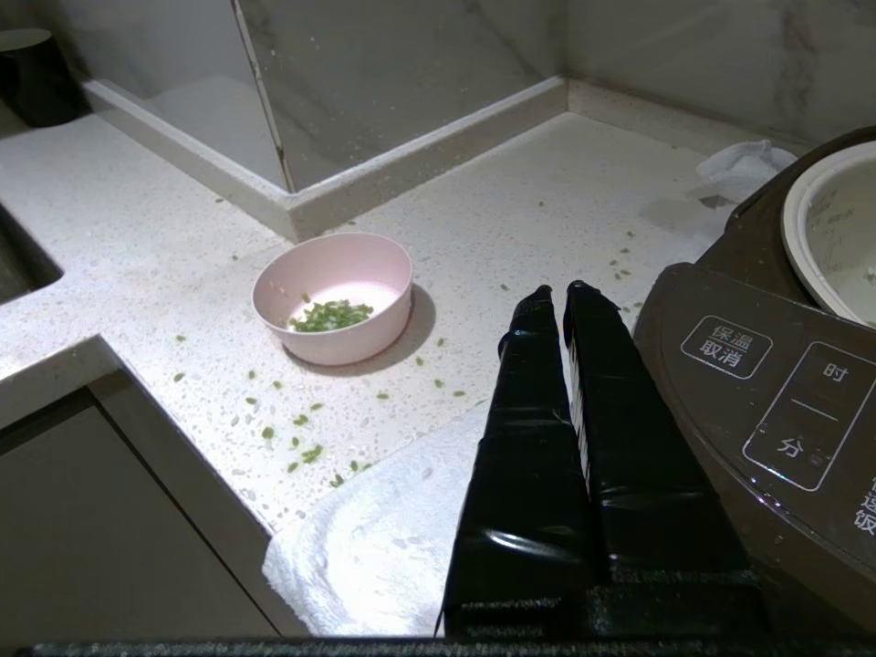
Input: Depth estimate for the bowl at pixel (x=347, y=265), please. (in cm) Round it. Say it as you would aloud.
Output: forty-eight centimetres
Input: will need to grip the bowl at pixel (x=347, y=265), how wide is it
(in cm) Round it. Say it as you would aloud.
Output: twelve centimetres
